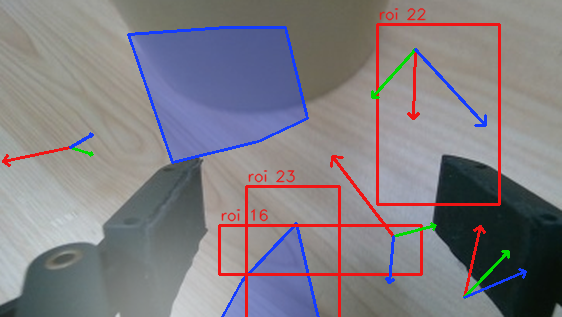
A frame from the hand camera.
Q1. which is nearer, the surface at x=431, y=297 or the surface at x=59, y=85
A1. surface at x=431, y=297

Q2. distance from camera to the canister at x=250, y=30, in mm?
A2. 119

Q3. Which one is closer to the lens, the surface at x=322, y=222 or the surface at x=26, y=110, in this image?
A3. surface at x=322, y=222

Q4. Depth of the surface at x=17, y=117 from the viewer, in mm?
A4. 176

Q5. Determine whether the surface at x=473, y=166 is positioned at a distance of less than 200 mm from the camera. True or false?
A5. true

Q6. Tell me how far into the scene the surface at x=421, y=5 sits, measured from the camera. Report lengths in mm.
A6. 189

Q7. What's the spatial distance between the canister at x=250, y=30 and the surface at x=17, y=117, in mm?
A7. 140

